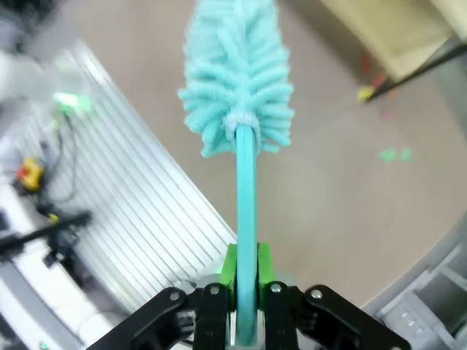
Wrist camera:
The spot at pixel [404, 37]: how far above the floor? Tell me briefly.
It's 16.0 centimeters up.
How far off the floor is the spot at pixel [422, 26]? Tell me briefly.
It's 15.9 centimeters up.
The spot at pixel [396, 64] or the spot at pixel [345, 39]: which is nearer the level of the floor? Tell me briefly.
The spot at pixel [345, 39] is lower.
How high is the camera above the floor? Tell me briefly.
It's 53.0 centimeters up.
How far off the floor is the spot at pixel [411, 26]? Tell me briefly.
Its height is 15.9 centimeters.
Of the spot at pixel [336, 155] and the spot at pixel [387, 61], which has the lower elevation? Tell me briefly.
The spot at pixel [336, 155] is lower.
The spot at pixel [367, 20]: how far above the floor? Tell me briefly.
Its height is 16.0 centimeters.
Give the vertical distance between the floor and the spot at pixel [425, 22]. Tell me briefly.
It's 15.8 centimeters up.
